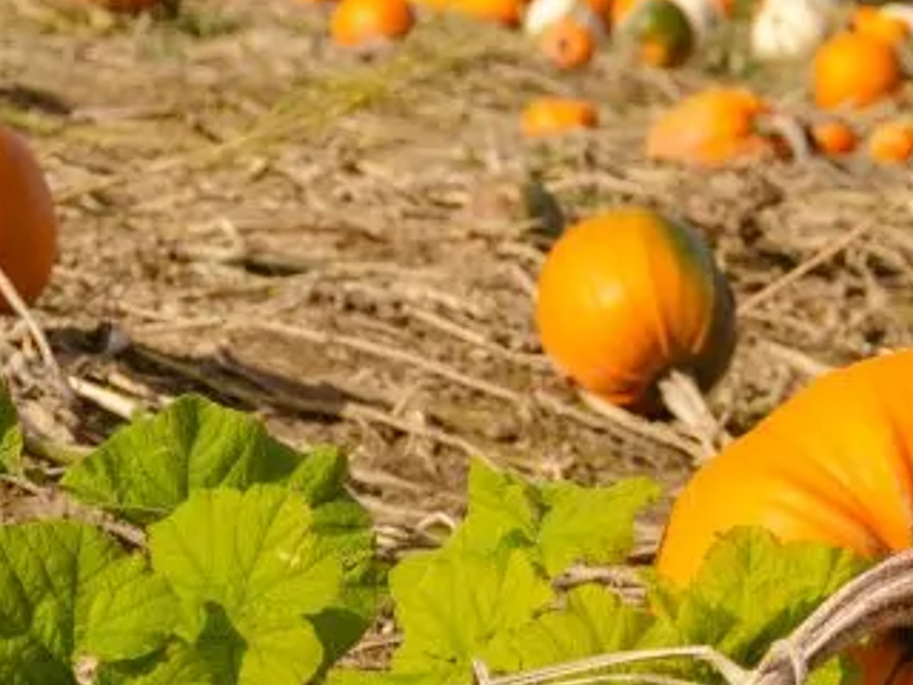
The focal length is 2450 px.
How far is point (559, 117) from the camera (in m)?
10.34
